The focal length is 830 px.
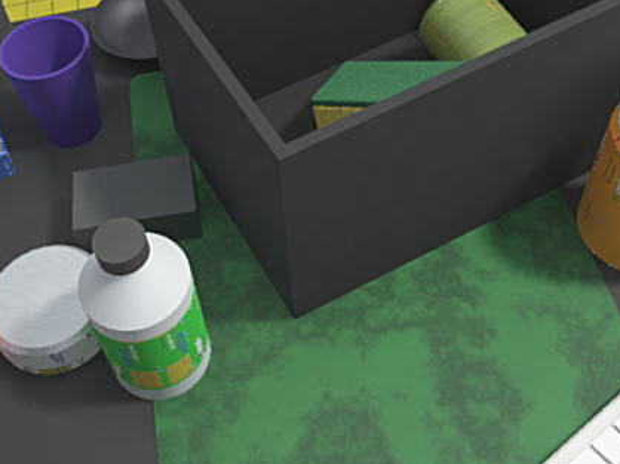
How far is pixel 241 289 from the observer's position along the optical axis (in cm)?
58.3

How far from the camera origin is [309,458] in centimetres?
51.5

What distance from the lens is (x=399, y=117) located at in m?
0.456

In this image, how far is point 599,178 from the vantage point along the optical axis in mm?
546

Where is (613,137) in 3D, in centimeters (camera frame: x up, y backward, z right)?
(5.8, -51.8, 18.1)

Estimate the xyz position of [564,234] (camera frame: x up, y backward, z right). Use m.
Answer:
(-0.001, -0.601, 0.176)

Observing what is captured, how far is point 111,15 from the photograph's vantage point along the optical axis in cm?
73.4

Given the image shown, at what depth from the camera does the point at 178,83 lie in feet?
1.886

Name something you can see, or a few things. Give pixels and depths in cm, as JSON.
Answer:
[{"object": "cup", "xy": [58, 92], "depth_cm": 60.2}, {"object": "can", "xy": [42, 312], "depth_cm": 53.8}]

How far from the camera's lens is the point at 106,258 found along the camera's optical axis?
0.439m

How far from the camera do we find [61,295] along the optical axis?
54.4cm
